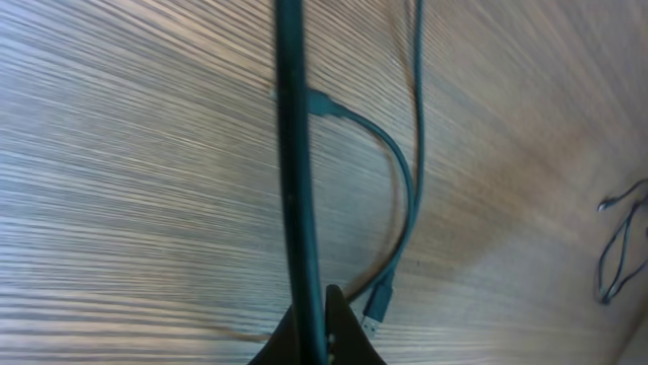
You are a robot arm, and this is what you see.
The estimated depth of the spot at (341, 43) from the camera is 17.3 centimetres.
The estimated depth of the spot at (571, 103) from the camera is 29.9 centimetres.
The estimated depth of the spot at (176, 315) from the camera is 17.7 centimetres.
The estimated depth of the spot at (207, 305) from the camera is 18.4 centimetres.
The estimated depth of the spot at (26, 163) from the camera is 12.7 centimetres.
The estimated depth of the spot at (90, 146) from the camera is 13.5 centimetres.
